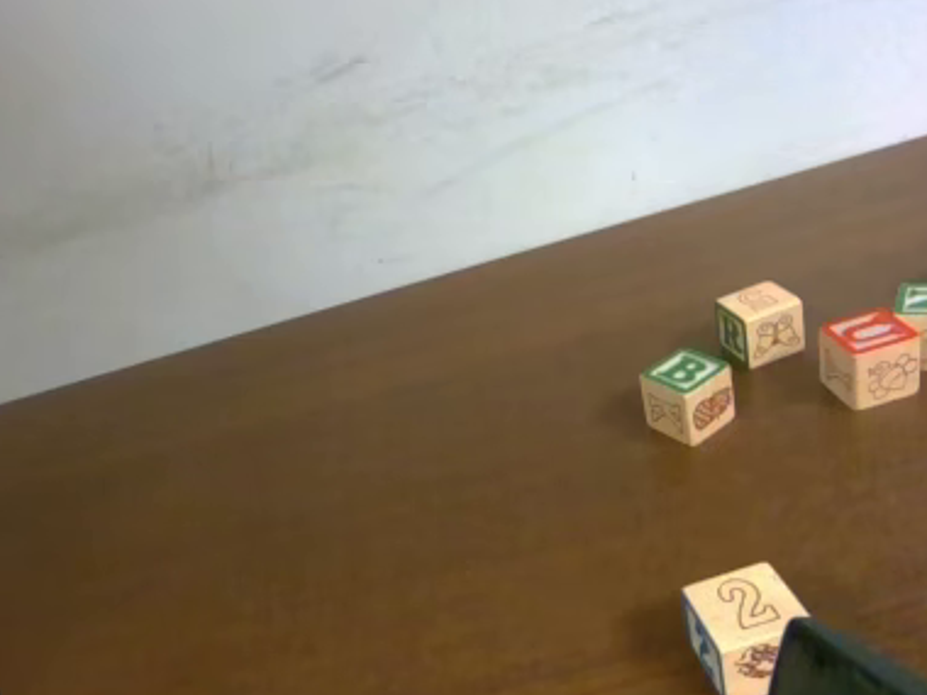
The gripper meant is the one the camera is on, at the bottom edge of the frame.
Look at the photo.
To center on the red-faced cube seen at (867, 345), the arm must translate right.
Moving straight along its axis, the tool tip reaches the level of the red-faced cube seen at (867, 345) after 9.8 inches.
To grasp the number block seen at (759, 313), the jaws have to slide right.
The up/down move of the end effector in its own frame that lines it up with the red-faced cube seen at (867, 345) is 2.5 inches down.
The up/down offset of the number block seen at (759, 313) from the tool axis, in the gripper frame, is 2.6 inches down.
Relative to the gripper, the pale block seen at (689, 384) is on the right.
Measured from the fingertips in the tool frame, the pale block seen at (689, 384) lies 5.4 inches right, 3.4 inches down and 10.0 inches forward.
